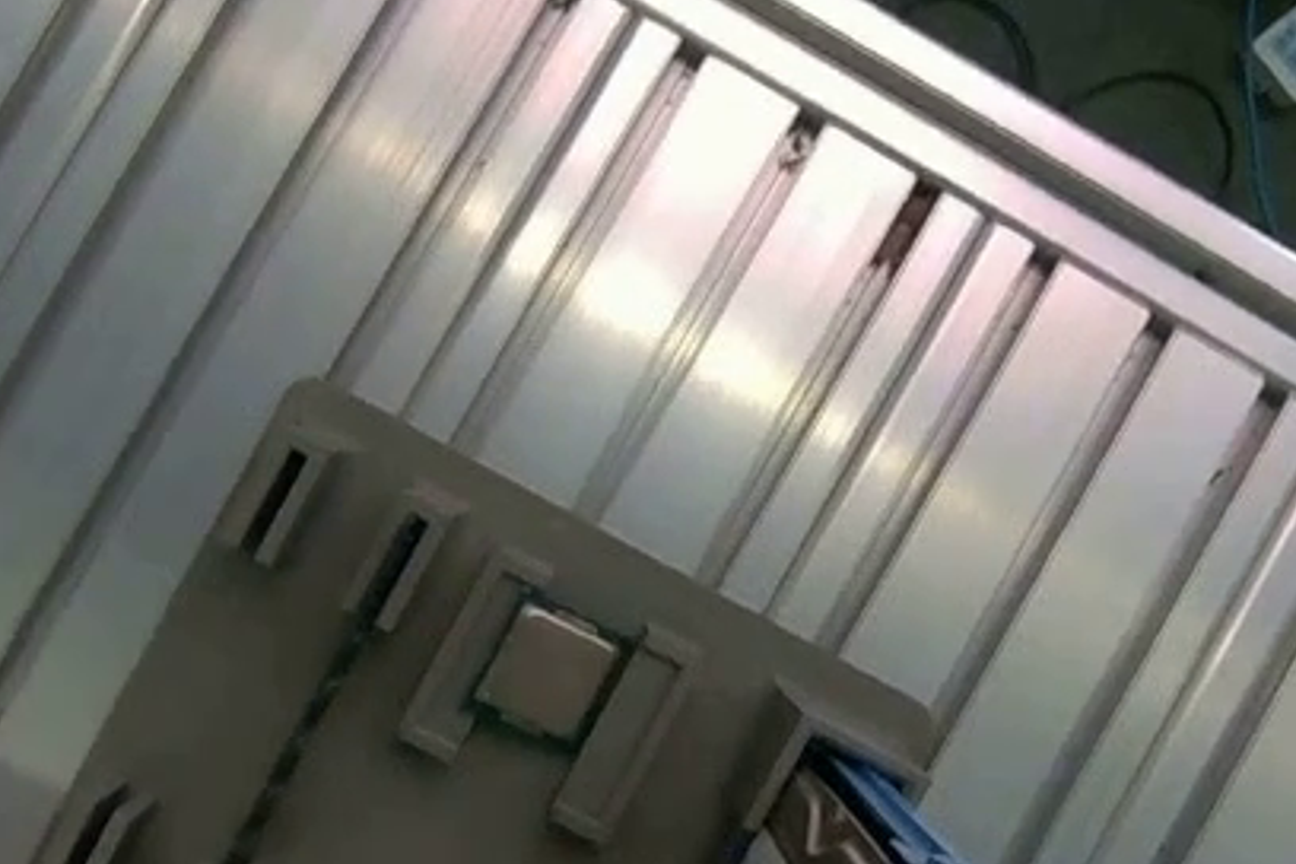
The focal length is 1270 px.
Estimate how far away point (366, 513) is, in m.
0.352
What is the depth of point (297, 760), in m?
0.347
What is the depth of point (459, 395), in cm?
36.2
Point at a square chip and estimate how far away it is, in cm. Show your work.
Position in the image: (535, 671)
Edge pixels: (520, 729), (576, 618)
Size in the image = sqrt((576 - 520)^2 + (729 - 618)^2) = 124 px
True size ≈ 3.4 cm
Distance from the camera = focal length * true size / size in the image = 1270 * 3.4 / 124 = 34.8 cm
